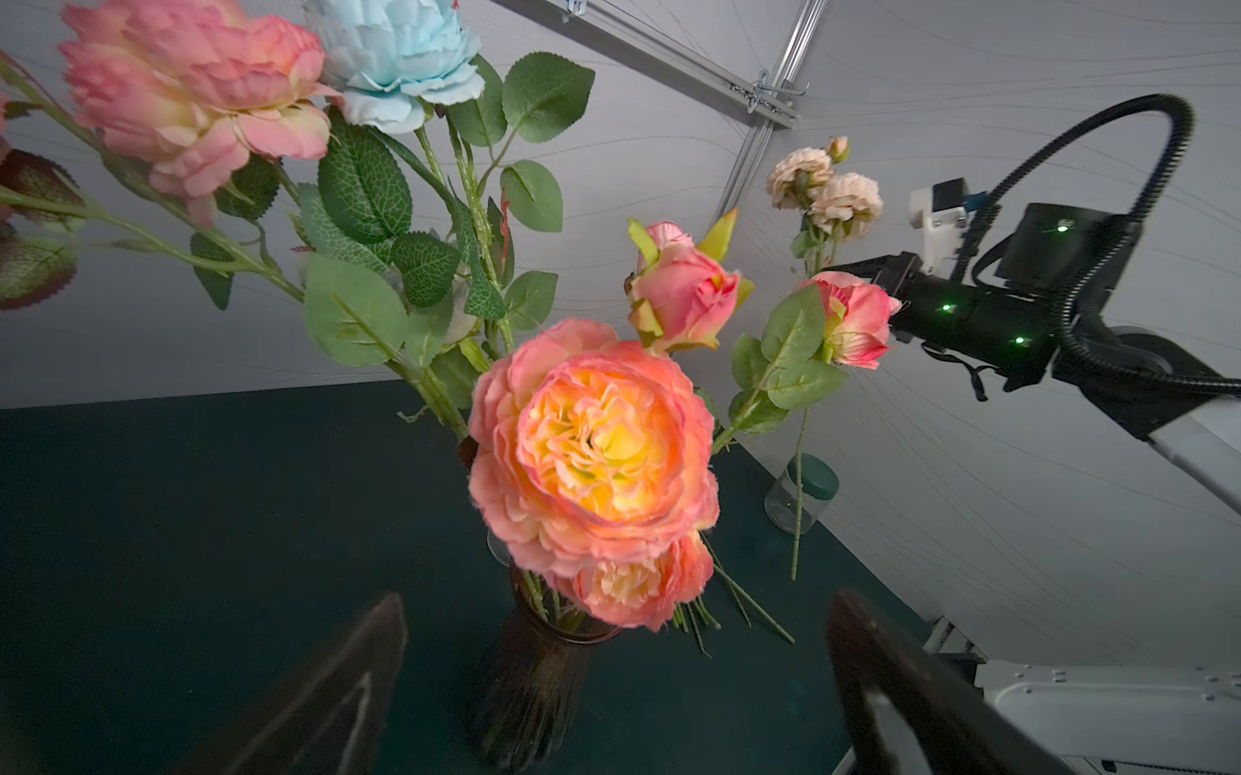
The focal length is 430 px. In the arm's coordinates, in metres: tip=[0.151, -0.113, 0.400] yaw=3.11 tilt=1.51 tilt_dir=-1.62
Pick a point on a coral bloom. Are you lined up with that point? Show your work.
Coral bloom: at (592, 482)
Where the gripper would land if lowered vertically: below the image
Gap right in the image ≈ -0.007 m
Gap up in the image ≈ 0.037 m
Image right, in the arm's axes = (cos(yaw), sin(yaw)) = (cos(3.11), sin(3.11)) = (-1.000, 0.032)
Image up, in the arm's axes = (-sin(yaw), cos(yaw)) = (-0.032, -1.000)
Move = gap right × image right + gap up × image up = -0.007 × (-1.000, 0.032) + 0.037 × (-0.032, -1.000) = (0.006, -0.037) m
New position = tip + move = (0.151, -0.113) + (0.006, -0.037) = (0.157, -0.150) m
Distance to move = √(0.006² + (-0.037)²) = 0.037 m
Lined up (within 0.02 m)? 0.037 ≥ 0.02, so no
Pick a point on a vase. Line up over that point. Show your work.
Vase: at (532, 671)
Where the gripper would land if lowered vertically: below the image
Gap right in the image ≈ 0.020 m
Gap up in the image ≈ 0.119 m
Image right, in the arm's axes = (cos(yaw), sin(yaw)) = (cos(3.11), sin(3.11)) = (-1.000, 0.032)
Image up, in the arm's axes = (-sin(yaw), cos(yaw)) = (-0.032, -1.000)
Move = gap right × image right + gap up × image up = 0.020 × (-1.000, 0.032) + 0.119 × (-0.032, -1.000) = (-0.024, -0.118) m
New position = tip + move = (0.151, -0.113) + (-0.024, -0.118) = (0.127, -0.231) m
Distance to move = √((-0.024)² + (-0.118)²) = 0.120 m
Lined up before moving (within 0.02 m)? 0.120 ≥ 0.02, so no
